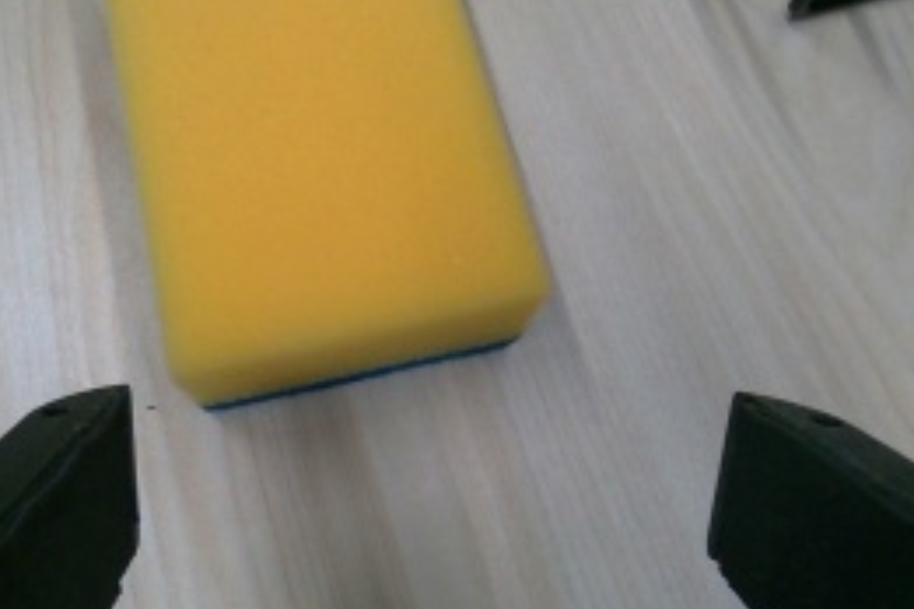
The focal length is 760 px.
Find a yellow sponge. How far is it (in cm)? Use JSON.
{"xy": [348, 253], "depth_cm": 13.6}
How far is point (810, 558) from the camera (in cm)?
7.3
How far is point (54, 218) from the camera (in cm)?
17.5
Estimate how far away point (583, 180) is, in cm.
17.7
